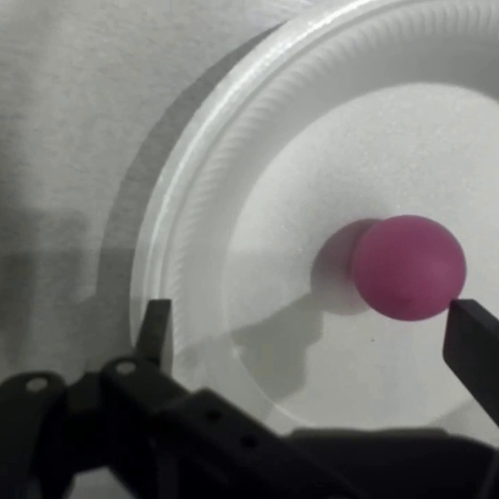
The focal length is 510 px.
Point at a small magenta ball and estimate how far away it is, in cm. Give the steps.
Location: (408, 257)
Opposite edges: (376, 311), (441, 224)
Size in pixels = √((441 − 376)² + (311 − 224)²) = 109 px
Real size ≈ 3.8 cm
Distance = focal length × real size / size in pixels = 510 × 3.8 / 109 = 17.8 cm
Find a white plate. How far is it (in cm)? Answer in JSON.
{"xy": [445, 109], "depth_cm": 19.5}
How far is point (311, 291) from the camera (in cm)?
20.5
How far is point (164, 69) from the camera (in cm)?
17.2
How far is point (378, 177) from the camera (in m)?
0.197
